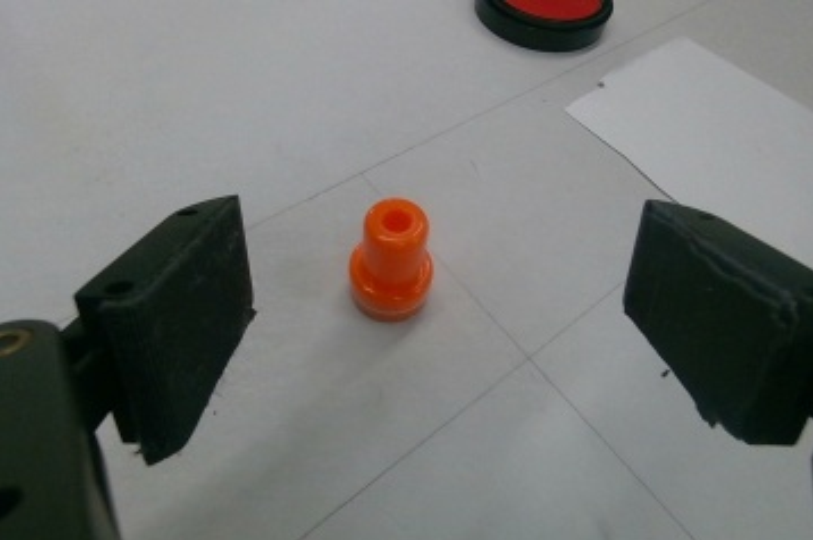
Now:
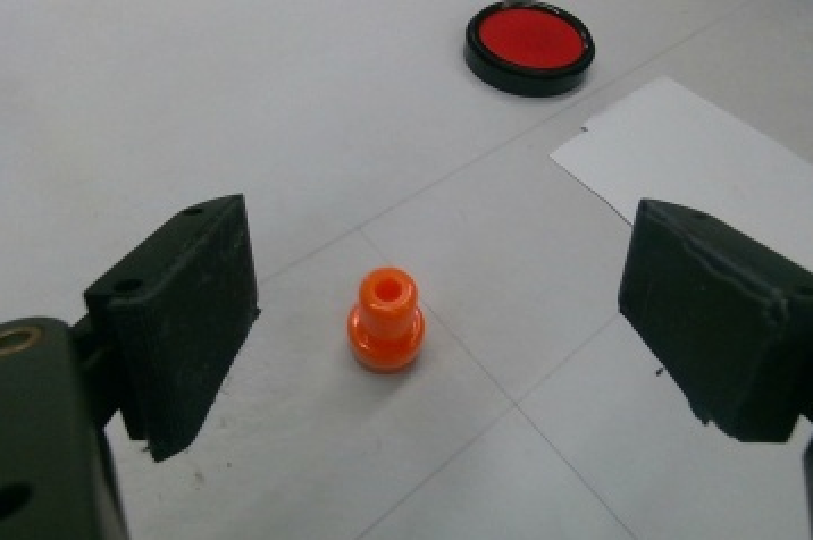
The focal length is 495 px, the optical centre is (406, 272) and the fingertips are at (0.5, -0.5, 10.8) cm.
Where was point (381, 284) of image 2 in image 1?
[389, 214]
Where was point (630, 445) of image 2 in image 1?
[651, 404]
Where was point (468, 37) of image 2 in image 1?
out of view
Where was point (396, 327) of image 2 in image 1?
[403, 266]
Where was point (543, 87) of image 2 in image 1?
[559, 41]
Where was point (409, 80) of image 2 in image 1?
[417, 29]
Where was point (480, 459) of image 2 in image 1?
[491, 414]
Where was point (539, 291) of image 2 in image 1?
[554, 244]
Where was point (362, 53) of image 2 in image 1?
[367, 1]
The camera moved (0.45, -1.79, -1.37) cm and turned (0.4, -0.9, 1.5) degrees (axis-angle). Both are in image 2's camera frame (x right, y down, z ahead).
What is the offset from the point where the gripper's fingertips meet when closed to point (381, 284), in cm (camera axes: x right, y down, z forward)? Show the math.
Match in image 1: (389, 214)
Lens distortion: small
Without the rotation = (389, 214) rotated by (-0.4, 0.9, -1.5) degrees = (395, 218)
Parallax in y = 218 - 284 = -66 px
Pixels from centre = 218 - 272 = -54 px
Depth = (focal length * move down - pixels from centre * move ahead) / parallax = (495 * (-1.79) - (-54) * (-1.37)) / (-66) = (-886.05 - 73.98) / (-66) = -960.03 / (-66) = 14.5 cm
Right of the camera = (x - centre x) * depth / focal length = (381 - 406) * 14.5 / 495 = -0.7 cm
Down from the camera = (y - centre y) * depth / focal length = (284 - 272) * 14.5 / 495 = 0.4 cm
Offset = (right, down, depth) - fingertips = (-0.7, 0.4, 14.5) - (0.5, -0.5, 10.8) = (-1.2, 0.9, 3.7) cm
Between the fingers? no
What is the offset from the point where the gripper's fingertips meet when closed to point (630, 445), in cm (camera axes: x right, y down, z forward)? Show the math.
Match in image 1: (651, 404)
Lens distortion: small
Without the rotation = (651, 404) rotated by (-0.4, 0.9, -1.5) degrees = (665, 402)
Parallax in y = 402 - 445 = -43 px
Pixels from centre = 402 - 272 = 130 px
Depth = (focal length * move down - pixels from centre * move ahead) / parallax = (495 * (-1.79) - 130 * (-1.37)) / (-43) = (-886.05 - (-178.1)) / (-43) = -707.95 / (-43) = 16.5 cm
Right of the camera = (x - centre x) * depth / focal length = (630 - 406) * 16.5 / 495 = 7.5 cm
Down from the camera = (y - centre y) * depth / focal length = (445 - 272) * 16.5 / 495 = 5.8 cm
Offset = (right, down, depth) - fingertips = (7.5, 5.8, 16.5) - (0.5, -0.5, 10.8) = (7.0, 6.3, 5.7) cm
Between the fingers? no
